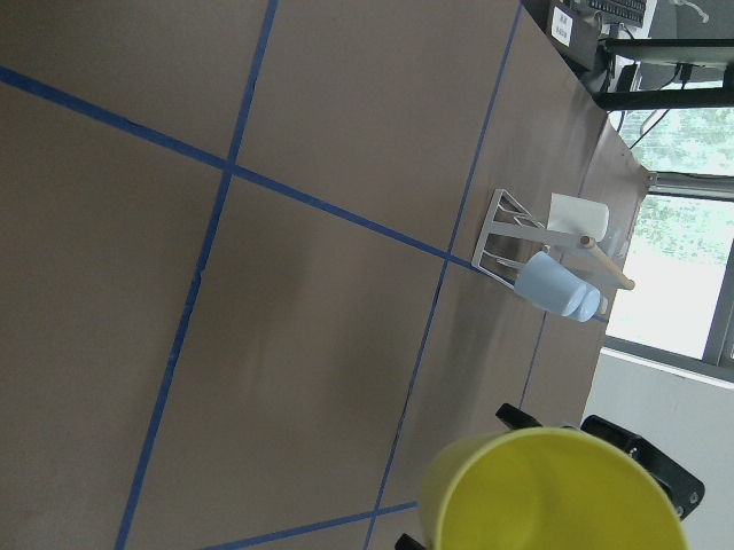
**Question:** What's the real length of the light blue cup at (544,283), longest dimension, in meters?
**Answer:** 0.101 meters.

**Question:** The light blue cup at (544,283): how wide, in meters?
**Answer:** 0.069 meters.

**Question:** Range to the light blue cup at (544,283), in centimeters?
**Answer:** 78.0 centimeters.

